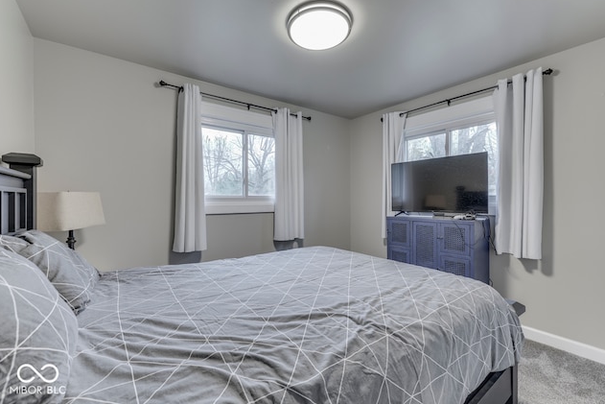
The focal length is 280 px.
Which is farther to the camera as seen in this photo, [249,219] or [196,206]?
[249,219]

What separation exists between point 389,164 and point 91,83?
3.18 meters

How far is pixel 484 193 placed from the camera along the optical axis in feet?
8.58

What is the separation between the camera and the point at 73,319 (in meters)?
0.86

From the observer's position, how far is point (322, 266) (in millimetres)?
1880

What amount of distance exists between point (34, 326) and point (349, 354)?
2.63 feet

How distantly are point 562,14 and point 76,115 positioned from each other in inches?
147

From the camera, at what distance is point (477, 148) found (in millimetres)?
2978

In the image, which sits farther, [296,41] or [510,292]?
[510,292]

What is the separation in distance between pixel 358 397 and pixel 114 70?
304cm

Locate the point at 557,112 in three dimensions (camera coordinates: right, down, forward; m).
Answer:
(2.19, -0.77, 2.40)

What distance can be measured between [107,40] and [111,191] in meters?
1.22

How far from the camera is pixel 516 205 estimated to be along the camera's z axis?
99.0 inches

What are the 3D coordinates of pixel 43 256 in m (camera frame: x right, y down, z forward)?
(-1.03, 0.22, 1.11)

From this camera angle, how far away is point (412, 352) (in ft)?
3.03

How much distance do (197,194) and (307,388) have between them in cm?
239

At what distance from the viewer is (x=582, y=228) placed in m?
2.28

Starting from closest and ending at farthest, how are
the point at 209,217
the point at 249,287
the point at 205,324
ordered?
the point at 205,324, the point at 249,287, the point at 209,217

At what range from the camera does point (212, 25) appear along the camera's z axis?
2015 millimetres

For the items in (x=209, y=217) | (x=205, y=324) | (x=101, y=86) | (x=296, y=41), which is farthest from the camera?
(x=209, y=217)

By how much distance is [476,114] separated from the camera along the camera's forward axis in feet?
9.53

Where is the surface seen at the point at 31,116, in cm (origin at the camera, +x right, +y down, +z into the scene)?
(-207, -65, 213)

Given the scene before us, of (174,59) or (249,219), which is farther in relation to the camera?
(249,219)
